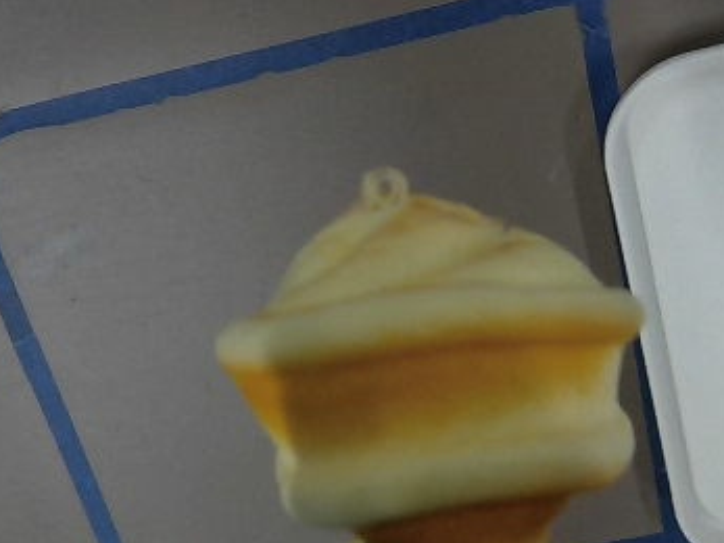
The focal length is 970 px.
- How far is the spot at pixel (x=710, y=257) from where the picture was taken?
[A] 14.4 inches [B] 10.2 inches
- [A] 14.4 inches
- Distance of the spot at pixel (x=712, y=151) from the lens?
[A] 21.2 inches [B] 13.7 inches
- [B] 13.7 inches
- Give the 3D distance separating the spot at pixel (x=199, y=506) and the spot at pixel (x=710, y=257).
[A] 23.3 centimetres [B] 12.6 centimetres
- [A] 23.3 centimetres
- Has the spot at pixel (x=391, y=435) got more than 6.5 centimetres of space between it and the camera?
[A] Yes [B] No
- [A] Yes
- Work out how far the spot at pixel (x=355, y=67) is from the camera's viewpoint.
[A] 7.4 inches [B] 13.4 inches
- [B] 13.4 inches
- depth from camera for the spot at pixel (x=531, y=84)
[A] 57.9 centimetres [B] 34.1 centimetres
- [B] 34.1 centimetres
